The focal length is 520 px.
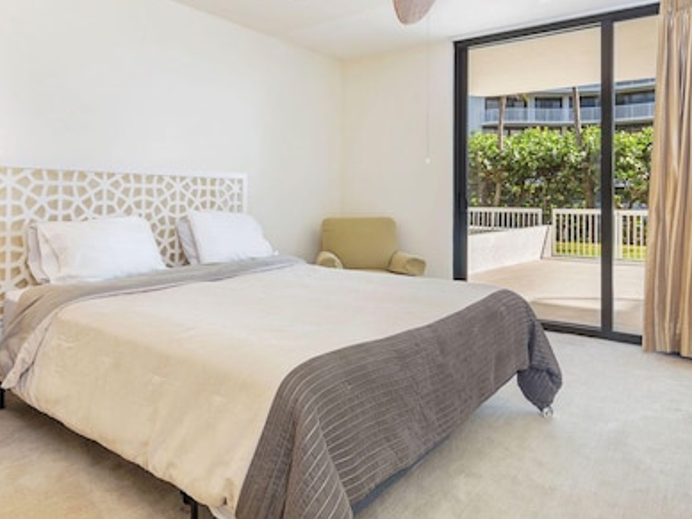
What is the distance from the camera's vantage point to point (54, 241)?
252 cm

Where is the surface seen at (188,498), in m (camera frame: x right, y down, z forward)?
(-0.53, 0.78, 1.71)

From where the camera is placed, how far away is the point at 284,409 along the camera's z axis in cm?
139

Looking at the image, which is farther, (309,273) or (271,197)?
(271,197)

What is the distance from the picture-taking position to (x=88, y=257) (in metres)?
2.53

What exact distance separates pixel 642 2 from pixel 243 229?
325 cm

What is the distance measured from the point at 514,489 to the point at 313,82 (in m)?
3.88

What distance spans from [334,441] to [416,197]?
12.1 ft

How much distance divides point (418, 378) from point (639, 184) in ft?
10.5

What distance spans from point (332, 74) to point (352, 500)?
4454mm

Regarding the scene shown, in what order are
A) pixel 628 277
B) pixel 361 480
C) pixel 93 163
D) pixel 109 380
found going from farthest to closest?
1. pixel 628 277
2. pixel 93 163
3. pixel 109 380
4. pixel 361 480

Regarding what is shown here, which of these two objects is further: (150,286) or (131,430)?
(150,286)

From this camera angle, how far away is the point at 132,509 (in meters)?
1.77

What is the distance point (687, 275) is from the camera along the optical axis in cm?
385

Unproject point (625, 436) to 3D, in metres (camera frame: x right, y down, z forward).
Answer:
(1.23, 0.78, 2.65)

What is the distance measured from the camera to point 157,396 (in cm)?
165

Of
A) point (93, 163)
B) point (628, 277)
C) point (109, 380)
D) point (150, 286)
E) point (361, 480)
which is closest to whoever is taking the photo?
point (361, 480)

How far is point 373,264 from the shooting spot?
184 inches

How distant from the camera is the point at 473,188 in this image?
4837 millimetres

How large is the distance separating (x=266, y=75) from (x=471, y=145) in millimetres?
1947

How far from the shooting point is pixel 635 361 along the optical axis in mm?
3830

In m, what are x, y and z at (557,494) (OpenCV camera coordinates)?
(0.74, 0.84, 2.10)

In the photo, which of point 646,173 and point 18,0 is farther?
point 646,173
